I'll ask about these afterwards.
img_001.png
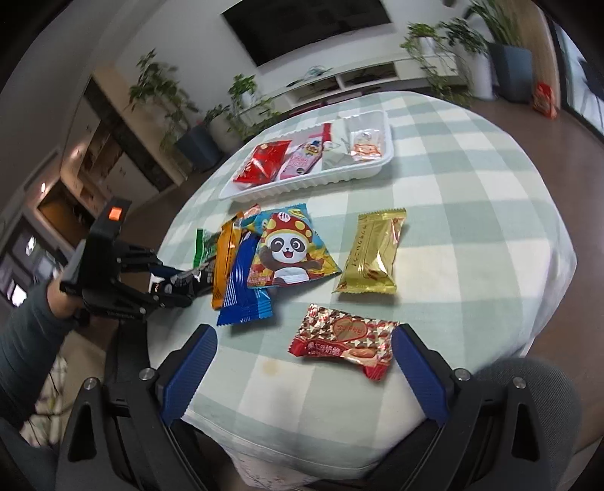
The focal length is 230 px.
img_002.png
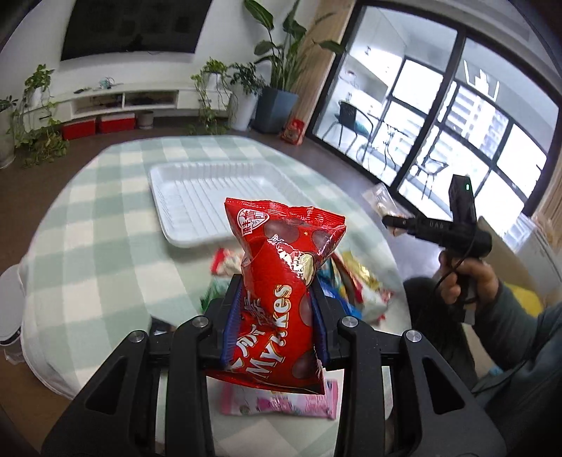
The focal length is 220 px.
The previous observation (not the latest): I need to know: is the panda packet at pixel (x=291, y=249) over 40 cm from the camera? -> No
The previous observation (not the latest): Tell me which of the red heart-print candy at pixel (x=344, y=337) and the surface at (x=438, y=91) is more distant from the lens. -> The surface at (x=438, y=91)
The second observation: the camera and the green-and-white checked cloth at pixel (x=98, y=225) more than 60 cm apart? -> No
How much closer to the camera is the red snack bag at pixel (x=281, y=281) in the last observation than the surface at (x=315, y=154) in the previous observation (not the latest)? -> 25.0 cm
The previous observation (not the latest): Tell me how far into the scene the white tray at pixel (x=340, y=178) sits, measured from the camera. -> 27.0 cm
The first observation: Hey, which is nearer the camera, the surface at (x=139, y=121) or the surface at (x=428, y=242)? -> The surface at (x=428, y=242)
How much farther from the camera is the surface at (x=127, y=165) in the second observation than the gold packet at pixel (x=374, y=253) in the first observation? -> 20.1 cm
